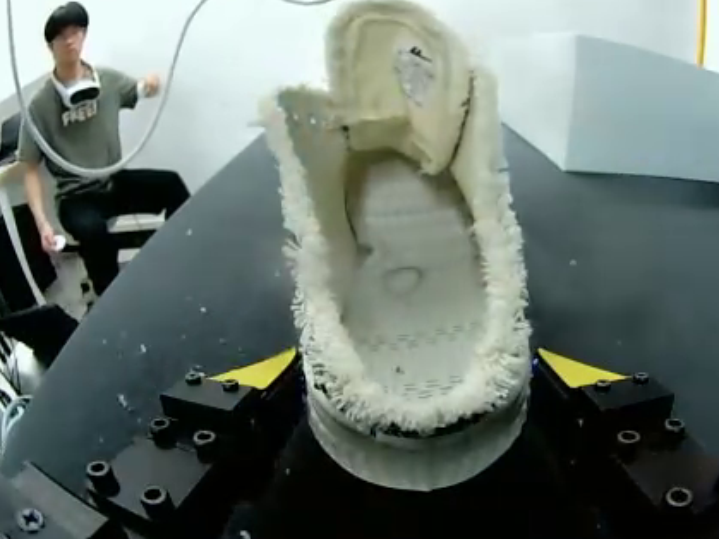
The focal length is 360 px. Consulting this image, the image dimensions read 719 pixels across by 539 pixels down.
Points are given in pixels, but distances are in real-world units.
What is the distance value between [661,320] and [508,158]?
264 millimetres

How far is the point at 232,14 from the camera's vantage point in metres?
1.206

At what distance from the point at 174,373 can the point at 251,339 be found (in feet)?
0.129

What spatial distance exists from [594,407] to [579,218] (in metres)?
0.206

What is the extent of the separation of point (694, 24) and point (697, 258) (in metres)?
2.016

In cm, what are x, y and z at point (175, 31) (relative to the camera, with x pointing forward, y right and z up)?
(122.6, -88.7, 101.2)

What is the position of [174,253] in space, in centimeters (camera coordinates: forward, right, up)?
(22.6, -12.8, 0.8)

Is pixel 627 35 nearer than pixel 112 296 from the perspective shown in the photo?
No

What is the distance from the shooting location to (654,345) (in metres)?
0.121

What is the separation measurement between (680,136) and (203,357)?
18.45 inches

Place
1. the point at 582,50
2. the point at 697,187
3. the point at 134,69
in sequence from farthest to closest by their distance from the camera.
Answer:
the point at 134,69
the point at 697,187
the point at 582,50

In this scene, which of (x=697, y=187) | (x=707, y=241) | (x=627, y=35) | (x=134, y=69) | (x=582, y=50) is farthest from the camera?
(x=134, y=69)

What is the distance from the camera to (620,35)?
1.068 m

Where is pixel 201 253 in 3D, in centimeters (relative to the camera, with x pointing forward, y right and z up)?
(22.4, -10.4, 0.8)

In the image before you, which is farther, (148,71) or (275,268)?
(148,71)

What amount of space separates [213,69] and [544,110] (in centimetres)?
149.4

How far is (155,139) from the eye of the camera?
4.997 ft

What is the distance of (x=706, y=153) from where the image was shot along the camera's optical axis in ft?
0.865

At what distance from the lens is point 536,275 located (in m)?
0.177

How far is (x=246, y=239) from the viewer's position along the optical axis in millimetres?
234

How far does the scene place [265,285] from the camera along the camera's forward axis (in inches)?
7.42

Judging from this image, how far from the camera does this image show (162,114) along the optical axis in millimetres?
1453
